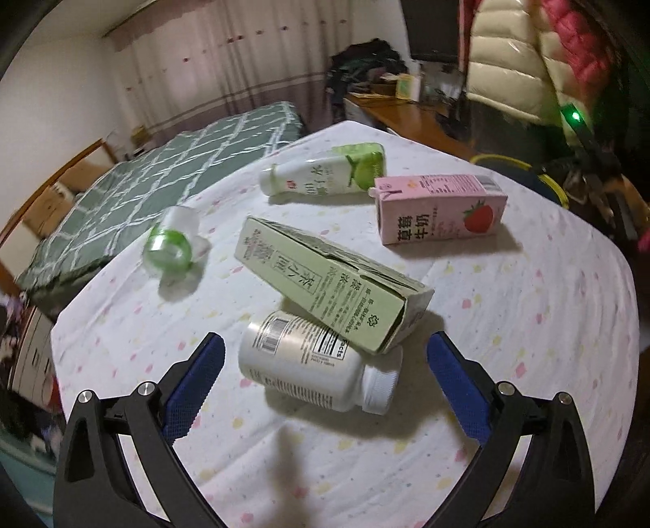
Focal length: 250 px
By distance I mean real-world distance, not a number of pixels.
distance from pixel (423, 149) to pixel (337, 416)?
385mm.

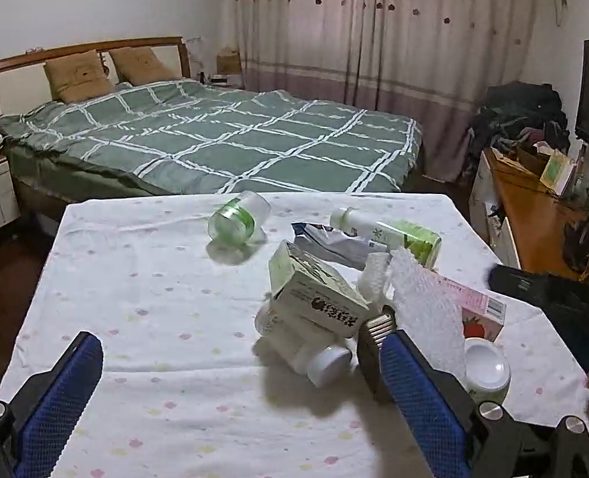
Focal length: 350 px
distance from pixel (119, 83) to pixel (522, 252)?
2527mm.

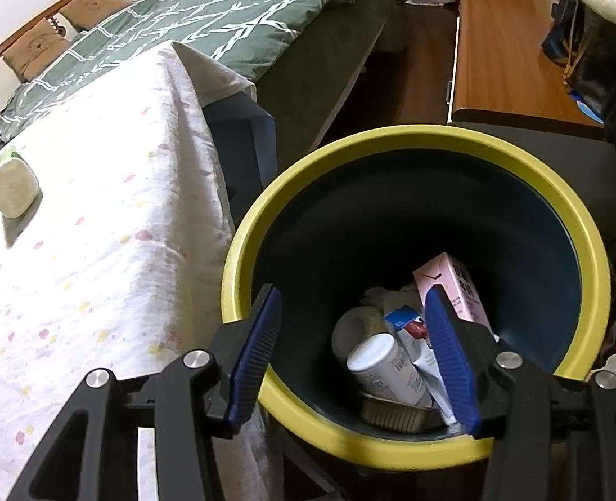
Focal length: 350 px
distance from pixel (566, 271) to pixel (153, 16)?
2238mm.

